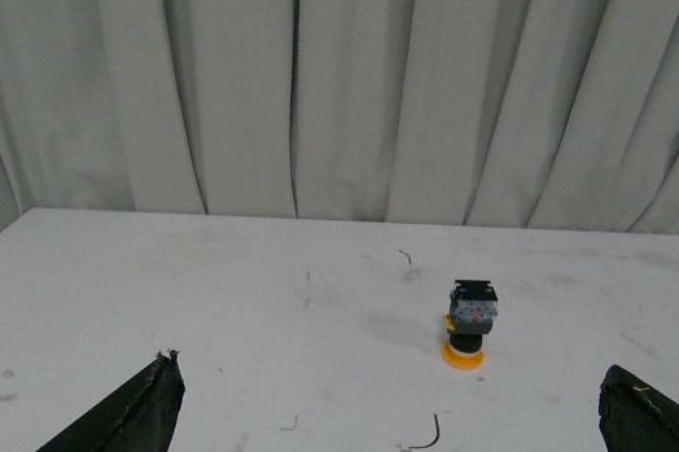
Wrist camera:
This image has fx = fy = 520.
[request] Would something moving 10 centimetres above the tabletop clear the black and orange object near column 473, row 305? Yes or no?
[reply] yes
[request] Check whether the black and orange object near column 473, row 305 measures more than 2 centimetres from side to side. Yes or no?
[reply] yes
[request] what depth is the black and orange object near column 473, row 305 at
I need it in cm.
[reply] 43.5 centimetres
